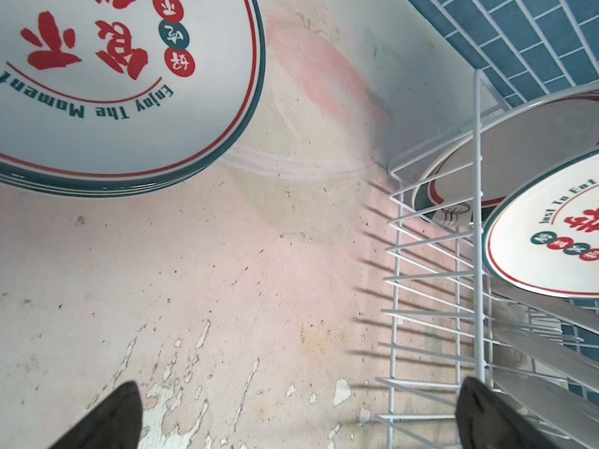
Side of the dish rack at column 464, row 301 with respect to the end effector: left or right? It's right for the dish rack at column 464, row 301.
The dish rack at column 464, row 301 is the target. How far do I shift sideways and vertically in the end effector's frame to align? Go 222 millimeters to the right and 203 millimeters down.
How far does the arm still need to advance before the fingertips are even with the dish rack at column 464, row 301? 259 millimeters along the approach axis.
